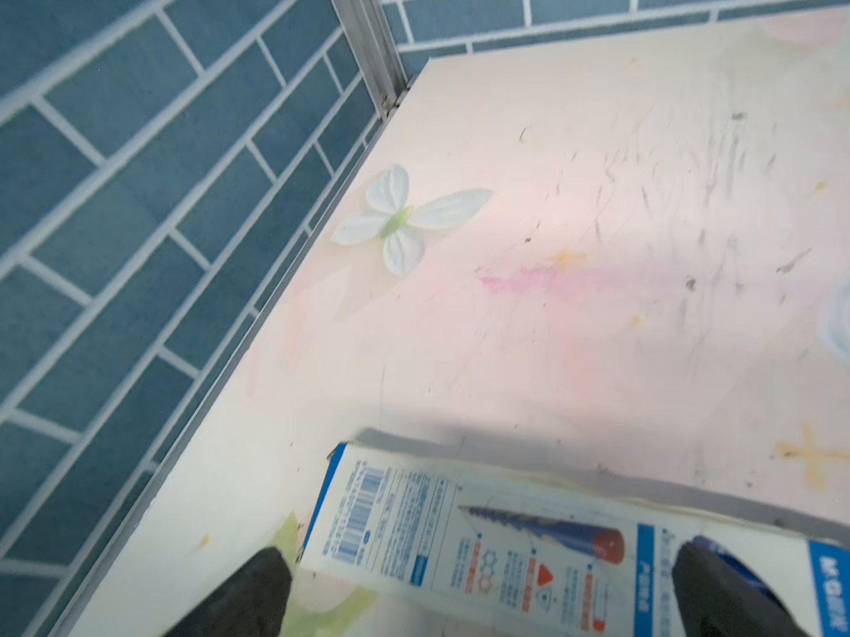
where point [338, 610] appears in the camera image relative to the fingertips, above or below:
below
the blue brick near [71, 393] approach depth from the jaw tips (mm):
124
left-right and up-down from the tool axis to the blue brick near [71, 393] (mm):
233 left, 47 down
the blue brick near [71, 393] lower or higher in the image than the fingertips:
higher
